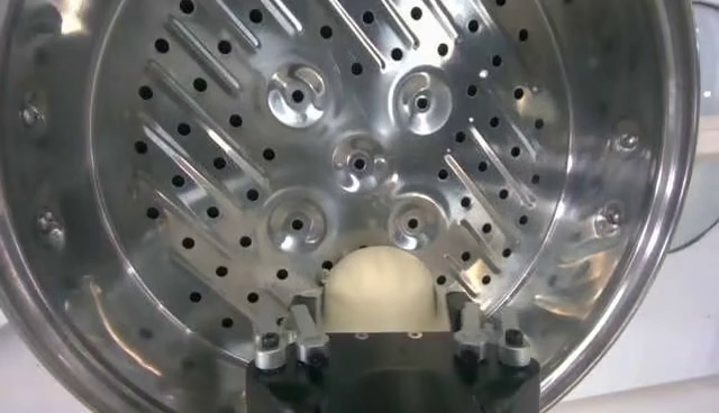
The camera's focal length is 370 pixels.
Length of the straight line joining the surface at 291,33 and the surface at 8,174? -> about 139 mm
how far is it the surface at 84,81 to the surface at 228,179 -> about 81 mm
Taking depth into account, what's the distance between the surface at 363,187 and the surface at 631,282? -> about 155 mm
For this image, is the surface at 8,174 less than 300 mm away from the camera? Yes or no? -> yes
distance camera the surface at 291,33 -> about 199 mm
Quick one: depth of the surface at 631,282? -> about 194 mm
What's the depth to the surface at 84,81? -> about 180 mm
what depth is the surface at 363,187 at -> about 232 mm
